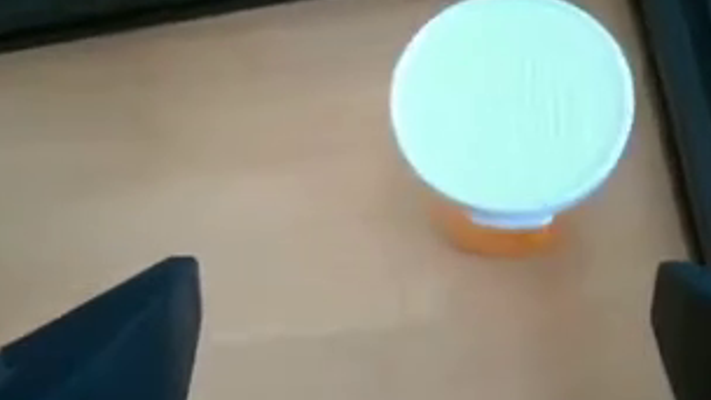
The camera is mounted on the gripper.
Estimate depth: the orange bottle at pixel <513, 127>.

Looks like 14.1 cm.

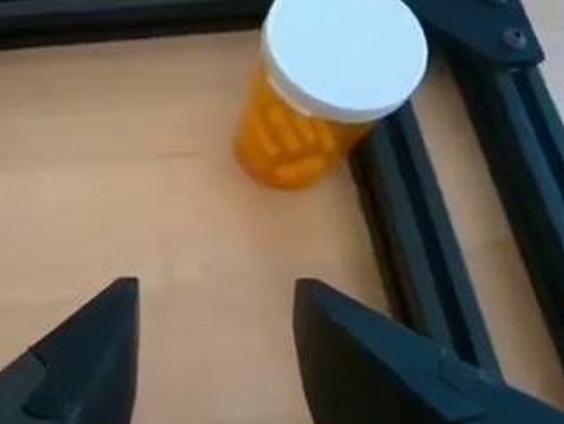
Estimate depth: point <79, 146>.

Looks like 19.9 cm.

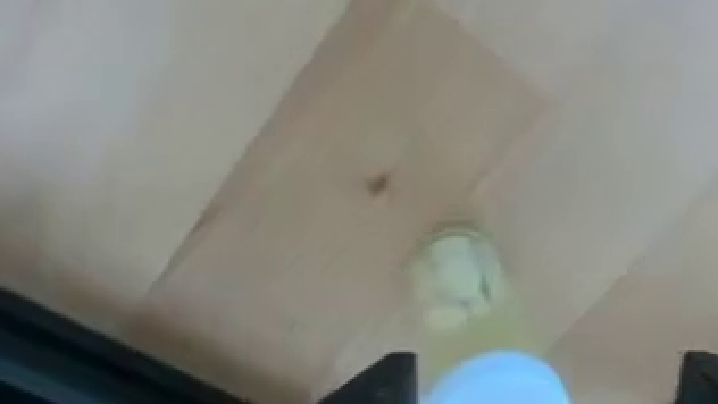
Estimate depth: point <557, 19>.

Looks like 15.6 cm.

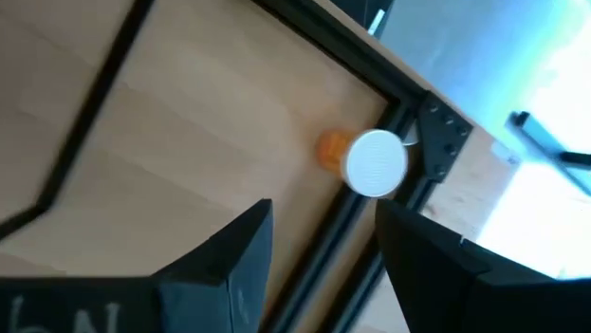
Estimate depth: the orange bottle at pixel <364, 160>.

Looks like 20.1 cm.

